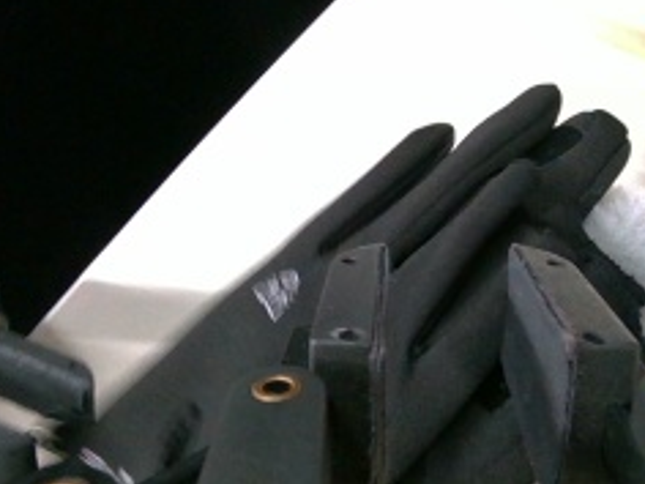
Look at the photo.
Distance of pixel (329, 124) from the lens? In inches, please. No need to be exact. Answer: 10 inches, roughly.
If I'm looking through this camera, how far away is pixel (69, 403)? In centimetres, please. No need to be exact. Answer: Its depth is about 20 centimetres.
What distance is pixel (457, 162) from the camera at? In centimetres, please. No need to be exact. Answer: Pixel (457, 162) sits about 17 centimetres away.
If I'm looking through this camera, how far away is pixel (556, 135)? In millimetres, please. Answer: 168 millimetres or so.
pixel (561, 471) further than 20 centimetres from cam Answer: no
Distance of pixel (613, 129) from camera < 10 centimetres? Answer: no
